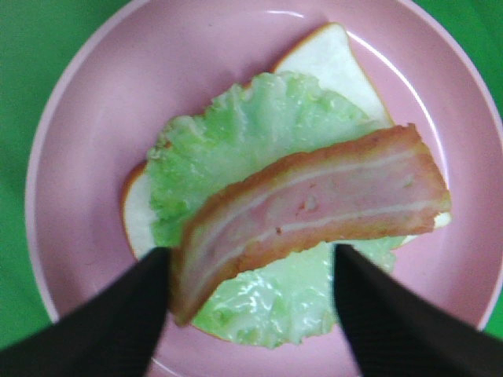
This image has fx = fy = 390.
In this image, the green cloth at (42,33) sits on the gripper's left.
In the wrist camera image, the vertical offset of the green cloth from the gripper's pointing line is three inches up.
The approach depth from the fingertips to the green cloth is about three inches.
